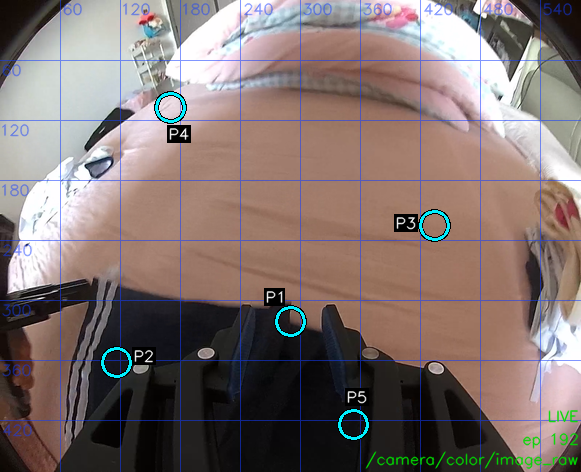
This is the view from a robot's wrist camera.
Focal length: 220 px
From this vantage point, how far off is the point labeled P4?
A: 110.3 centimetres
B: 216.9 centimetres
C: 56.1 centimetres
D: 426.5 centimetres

C: 56.1 centimetres

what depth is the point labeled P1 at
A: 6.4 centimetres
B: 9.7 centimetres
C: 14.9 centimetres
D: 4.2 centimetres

C: 14.9 centimetres

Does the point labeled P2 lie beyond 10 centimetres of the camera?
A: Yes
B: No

A: Yes

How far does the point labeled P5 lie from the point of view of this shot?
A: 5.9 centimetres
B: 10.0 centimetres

B: 10.0 centimetres

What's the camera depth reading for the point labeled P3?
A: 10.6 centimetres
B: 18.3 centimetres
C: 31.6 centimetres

B: 18.3 centimetres

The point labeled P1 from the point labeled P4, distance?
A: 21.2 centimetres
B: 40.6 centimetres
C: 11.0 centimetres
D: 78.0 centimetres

D: 78.0 centimetres

